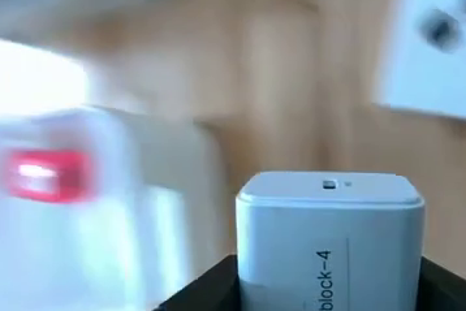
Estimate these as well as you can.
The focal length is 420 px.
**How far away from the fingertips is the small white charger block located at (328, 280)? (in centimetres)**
2.5 cm.

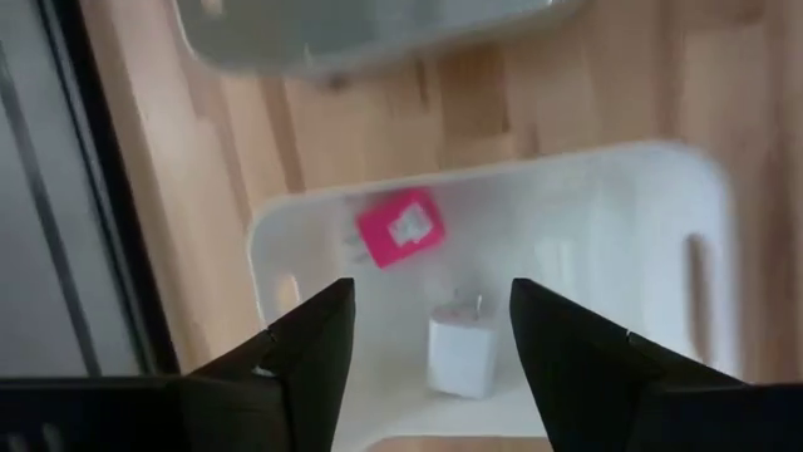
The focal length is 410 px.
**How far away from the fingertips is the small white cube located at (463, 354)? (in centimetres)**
13.2 cm.

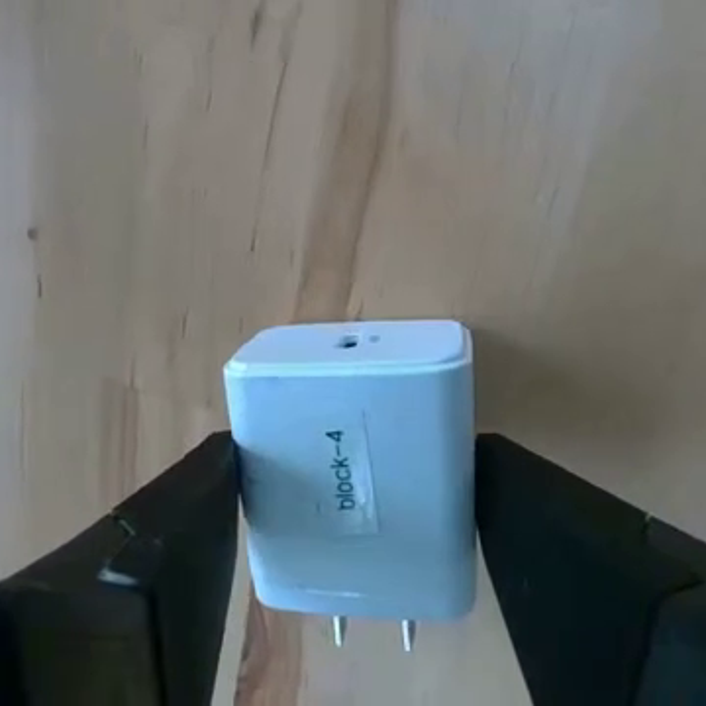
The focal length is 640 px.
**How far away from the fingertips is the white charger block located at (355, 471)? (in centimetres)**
1.7 cm.

